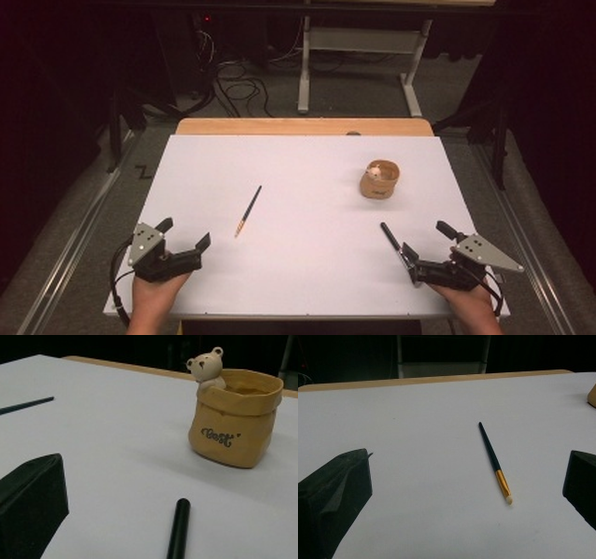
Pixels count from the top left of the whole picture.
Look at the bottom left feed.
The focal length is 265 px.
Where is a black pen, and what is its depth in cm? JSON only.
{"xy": [176, 544], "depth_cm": 17.3}
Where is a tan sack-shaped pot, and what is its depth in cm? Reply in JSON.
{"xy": [234, 422], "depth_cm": 23.2}
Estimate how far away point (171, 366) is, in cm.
180.1
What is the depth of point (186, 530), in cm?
18.7
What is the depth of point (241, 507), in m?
0.216
